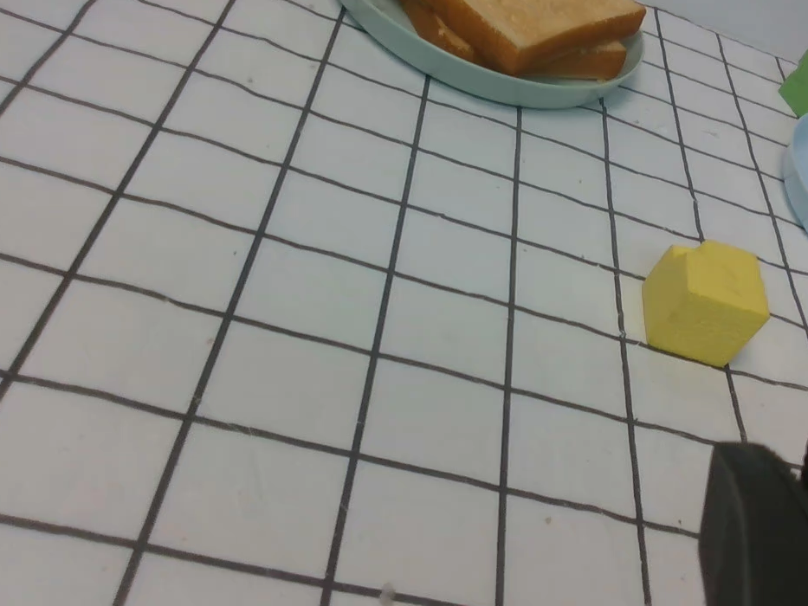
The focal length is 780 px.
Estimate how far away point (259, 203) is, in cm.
28.9
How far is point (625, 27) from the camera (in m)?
0.426
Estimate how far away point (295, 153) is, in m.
0.314
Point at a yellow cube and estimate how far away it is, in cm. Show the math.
Pixel: (703, 304)
Endpoints: (643, 282), (767, 320)
Size in pixels = sqrt((767 - 643)^2 + (320 - 282)^2) = 130 px
Actual size: about 5.2 cm
Distance = focal length * actual size / size in pixels = 780 * 5.2 / 130 = 31.2 cm
